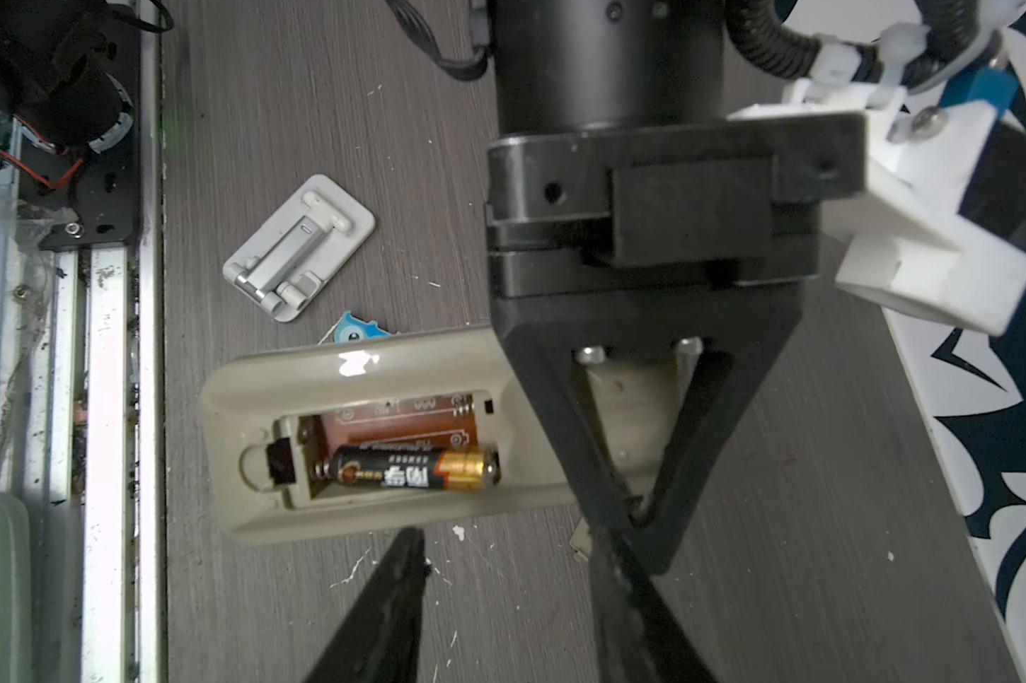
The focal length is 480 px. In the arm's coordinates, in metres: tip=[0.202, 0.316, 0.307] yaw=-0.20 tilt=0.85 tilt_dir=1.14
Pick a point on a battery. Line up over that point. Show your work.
Battery: at (394, 466)
Spot straight below the gripper: (474, 529)
Gap right in the picture: about -0.022 m
Gap up in the picture: about 0.015 m
Picture right, in the arm's axes = (cos(yaw), sin(yaw)) = (cos(-0.20), sin(-0.20)) = (0.980, -0.199)
Picture up, in the arm's axes = (-sin(yaw), cos(yaw)) = (0.199, 0.980)
Move = gap right * picture right + gap up * picture up = -0.022 * (0.980, -0.199) + 0.015 * (0.199, 0.980) = (-0.019, 0.019) m
New position = tip + move = (0.202, 0.316) + (-0.019, 0.019) = (0.183, 0.335) m
Length of the move = sqrt((-0.019)^2 + 0.019^2) = 0.027 m
Lined up to begin with (within 0.02 m)? 0.027 >= 0.02, so no
